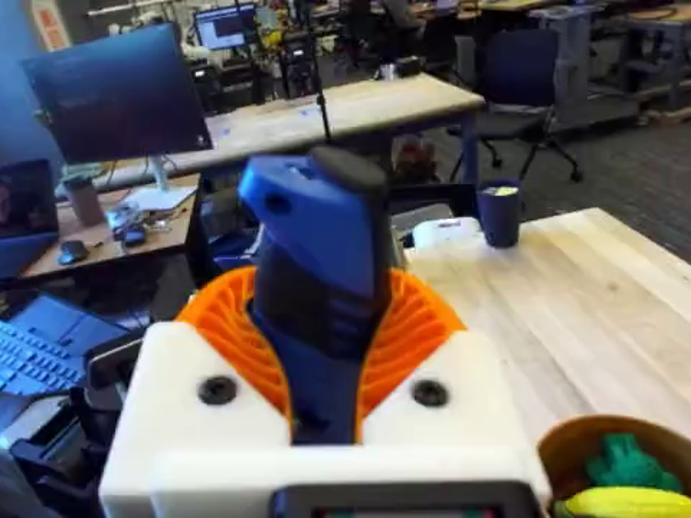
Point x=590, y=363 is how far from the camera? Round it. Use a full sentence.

Point x=590, y=363 appears at a camera distance of 0.7 meters.

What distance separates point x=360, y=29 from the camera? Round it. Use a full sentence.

The camera's distance to point x=360, y=29 comes out to 4.6 meters.

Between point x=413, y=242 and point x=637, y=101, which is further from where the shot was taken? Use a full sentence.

Of point x=637, y=101 and point x=413, y=242, the more remote from the camera is point x=637, y=101.

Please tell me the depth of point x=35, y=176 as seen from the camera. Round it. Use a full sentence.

Point x=35, y=176 is at a depth of 1.7 meters.

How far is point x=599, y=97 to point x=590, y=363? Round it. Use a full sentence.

The distance of point x=599, y=97 from point x=590, y=363 is about 4.4 meters.

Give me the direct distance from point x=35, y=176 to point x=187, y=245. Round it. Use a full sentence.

Point x=35, y=176 and point x=187, y=245 sit about 0.6 meters from each other.

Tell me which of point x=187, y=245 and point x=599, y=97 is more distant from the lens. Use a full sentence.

As for point x=187, y=245 and point x=599, y=97, the farther away is point x=599, y=97.

